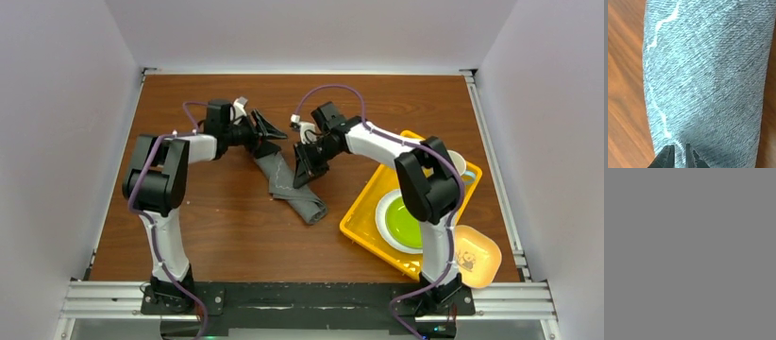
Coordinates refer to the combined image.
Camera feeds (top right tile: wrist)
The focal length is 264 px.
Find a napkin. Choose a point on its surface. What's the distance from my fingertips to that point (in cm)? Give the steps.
Where the fingertips would meet: pixel (679, 150), depth ≈ 14.9 cm
Napkin: pixel (720, 54), depth ≈ 11.8 cm
Forward = object depth - fingertip depth = 11.8 - 14.9 = -3.1 cm
Right of the fingertips ≈ 1.9 cm
Down from the fingertips ≈ -4.7 cm
Total distance = √(forward² + right² + down²) = √((-3.1)² + 1.9² + (-4.7)²) = 5.9 cm
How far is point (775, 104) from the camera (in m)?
0.148
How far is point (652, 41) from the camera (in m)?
0.132
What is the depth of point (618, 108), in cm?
25.9
